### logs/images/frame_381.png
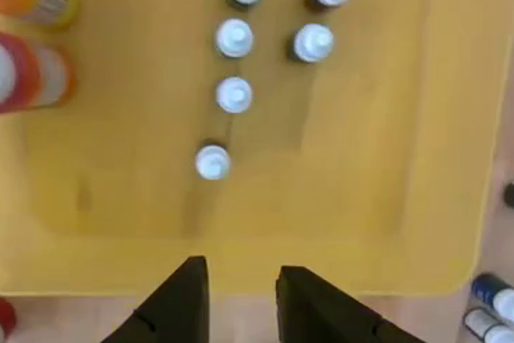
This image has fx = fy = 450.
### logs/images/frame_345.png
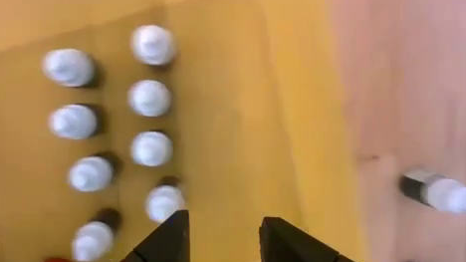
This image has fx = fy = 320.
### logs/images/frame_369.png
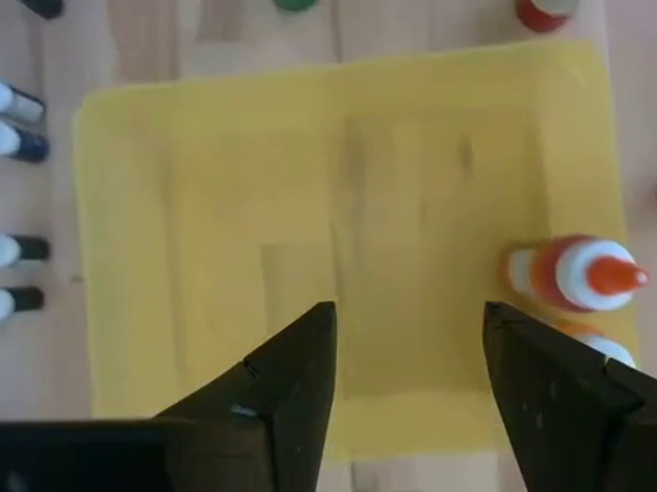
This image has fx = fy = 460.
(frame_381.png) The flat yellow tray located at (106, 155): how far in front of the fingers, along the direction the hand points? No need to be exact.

17 centimetres

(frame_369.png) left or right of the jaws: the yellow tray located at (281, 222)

left

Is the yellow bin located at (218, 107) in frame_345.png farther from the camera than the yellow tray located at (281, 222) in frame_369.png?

no

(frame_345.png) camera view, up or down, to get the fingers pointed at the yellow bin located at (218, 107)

up

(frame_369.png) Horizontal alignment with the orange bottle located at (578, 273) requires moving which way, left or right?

right

